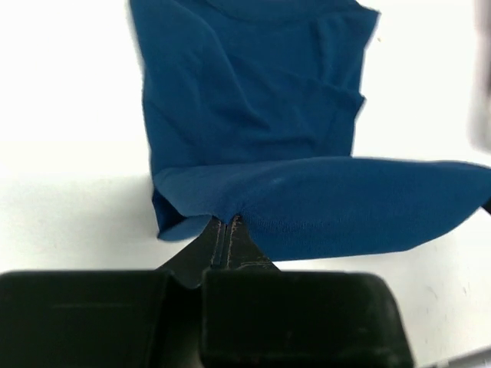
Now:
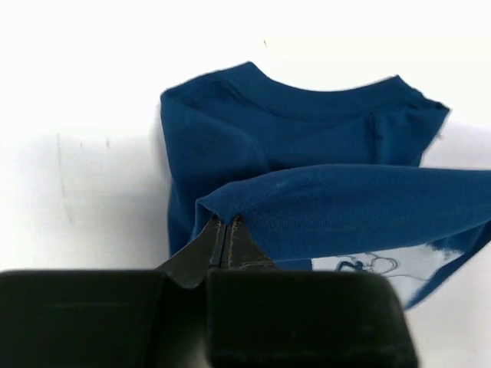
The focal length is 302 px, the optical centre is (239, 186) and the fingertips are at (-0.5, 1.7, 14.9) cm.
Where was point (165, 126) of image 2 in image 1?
[136, 18]
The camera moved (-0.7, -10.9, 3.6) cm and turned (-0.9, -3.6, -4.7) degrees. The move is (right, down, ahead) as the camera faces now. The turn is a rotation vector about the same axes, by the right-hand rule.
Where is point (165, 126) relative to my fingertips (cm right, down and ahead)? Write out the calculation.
Match in image 1: (136, 18)
Lens distortion: small
Corrected for the turn = (136, 18) rotated by (0.9, 3.6, 4.7) degrees = (170, 8)
Parallax in y = 8 - 126 = -118 px
Pixels from centre = 8 - 186 = -178 px
Depth = (focal length * move down - pixels from centre * move ahead) / parallax = (302 * (-10.9) - (-178) * 3.6) / (-118) = (-3291.8 - (-640.8)) / (-118) = -2651 / (-118) = 22.5 cm
Right of the camera = (x - centre x) * depth / focal length = (165 - 239) * 22.5 / 302 = -5.5 cm
Down from the camera = (y - centre y) * depth / focal length = (126 - 186) * 22.5 / 302 = -4.5 cm
Offset = (right, down, depth) - fingertips = (-5.5, -4.5, 22.5) - (-0.5, 1.7, 14.9) = (-5.0, -6.2, 7.6) cm
Between the fingers? no
